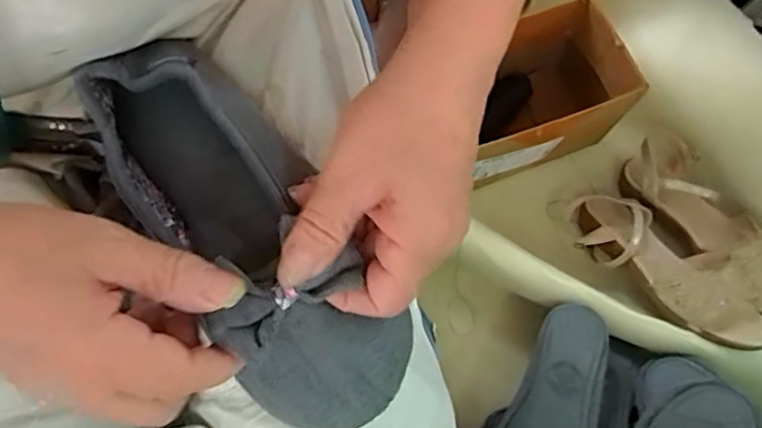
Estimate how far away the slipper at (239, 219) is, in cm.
30.1
